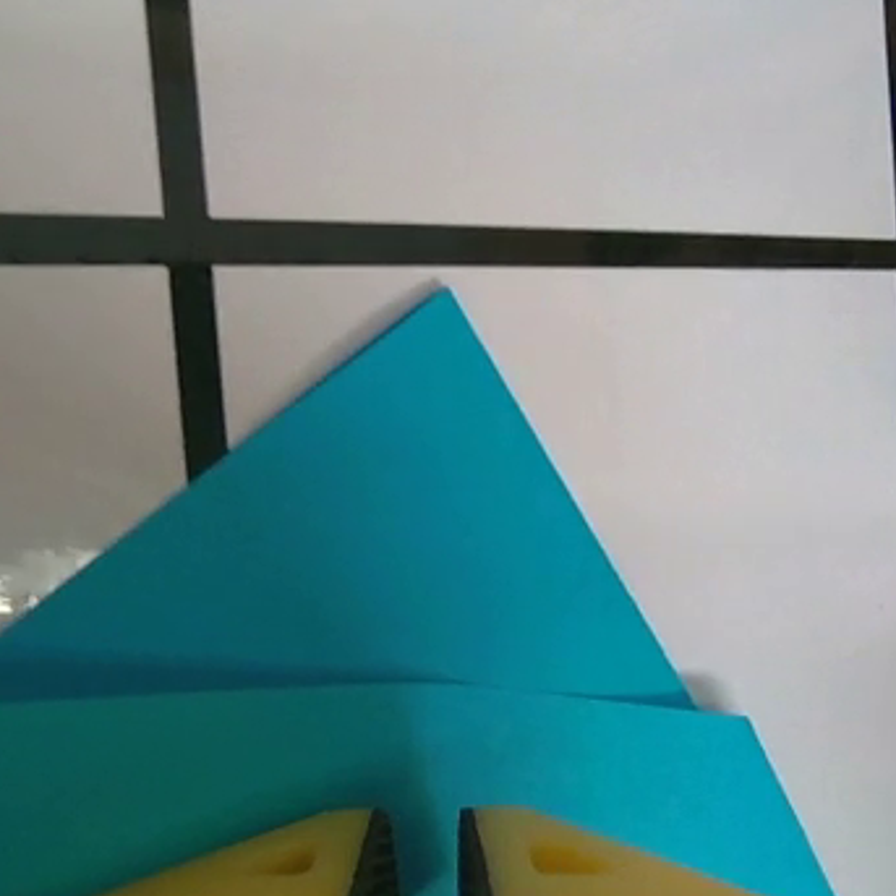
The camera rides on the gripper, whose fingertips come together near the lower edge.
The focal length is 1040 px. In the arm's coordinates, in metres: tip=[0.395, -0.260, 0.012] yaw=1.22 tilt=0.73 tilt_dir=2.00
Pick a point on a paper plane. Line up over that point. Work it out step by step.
Paper plane: at (359, 602)
Where the gripper would land: (410, 847)
Offset right in the image ≈ -0.005 m
Offset up in the image ≈ 0.023 m
Image right, in the arm's axes = (cos(yaw), sin(yaw)) = (cos(1.22), sin(1.22)) = (0.344, 0.939)
Image up, in the arm's axes = (-sin(yaw), cos(yaw)) = (-0.939, 0.344)
Move = offset right * image right + offset up * image up = -0.005 * (0.344, 0.939) + 0.023 * (-0.939, 0.344) = (-0.023, 0.003) m
Goal = tip + move = (0.395, -0.260) + (-0.023, 0.003) = (0.372, -0.257) m
Distance to move = sqrt((-0.023)^2 + 0.003^2) = 0.023 m
Lined up before moving (within 0.02 m)? 0.023 >= 0.02, so no
